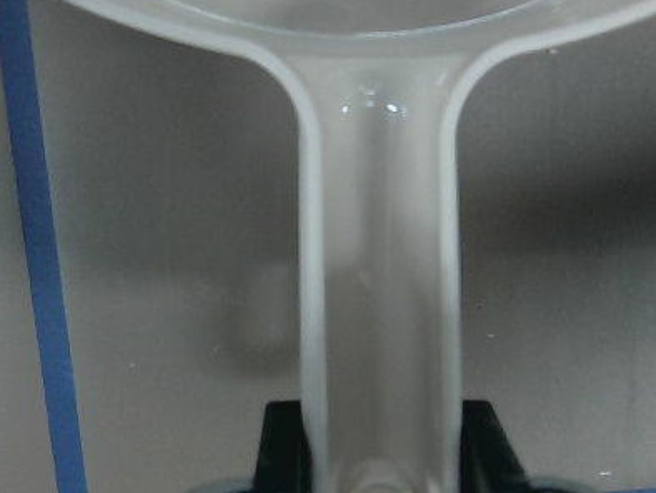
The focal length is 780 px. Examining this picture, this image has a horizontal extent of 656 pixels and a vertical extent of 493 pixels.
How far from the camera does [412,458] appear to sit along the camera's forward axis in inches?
6.41

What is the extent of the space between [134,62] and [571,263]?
0.150 metres

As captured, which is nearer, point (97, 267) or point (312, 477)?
point (312, 477)

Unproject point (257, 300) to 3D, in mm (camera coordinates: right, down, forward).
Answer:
(-23, 17, 249)

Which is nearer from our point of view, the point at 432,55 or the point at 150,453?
the point at 432,55

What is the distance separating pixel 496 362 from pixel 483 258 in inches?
1.40

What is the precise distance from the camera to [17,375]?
9.88 inches

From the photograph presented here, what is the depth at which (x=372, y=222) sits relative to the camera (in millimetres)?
167

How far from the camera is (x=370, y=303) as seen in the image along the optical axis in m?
0.167

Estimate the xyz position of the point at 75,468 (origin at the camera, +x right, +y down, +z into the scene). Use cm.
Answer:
(-8.4, 7.4, 25.9)

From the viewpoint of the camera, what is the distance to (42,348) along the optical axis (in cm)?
25.0

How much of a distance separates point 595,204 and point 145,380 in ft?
0.508

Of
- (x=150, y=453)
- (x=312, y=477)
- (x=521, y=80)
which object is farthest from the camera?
(x=150, y=453)

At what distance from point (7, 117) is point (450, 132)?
0.141m

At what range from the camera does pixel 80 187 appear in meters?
0.239

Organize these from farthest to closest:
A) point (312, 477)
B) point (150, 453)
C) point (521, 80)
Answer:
point (150, 453) > point (521, 80) > point (312, 477)

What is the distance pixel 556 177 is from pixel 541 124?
17mm

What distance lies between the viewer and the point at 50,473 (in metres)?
0.259

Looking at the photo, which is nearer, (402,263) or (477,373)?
(402,263)

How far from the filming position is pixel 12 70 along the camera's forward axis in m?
0.231

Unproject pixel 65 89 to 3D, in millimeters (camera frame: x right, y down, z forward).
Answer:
(-78, -47, 233)

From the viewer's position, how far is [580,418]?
262 mm

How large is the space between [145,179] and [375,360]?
0.355 ft
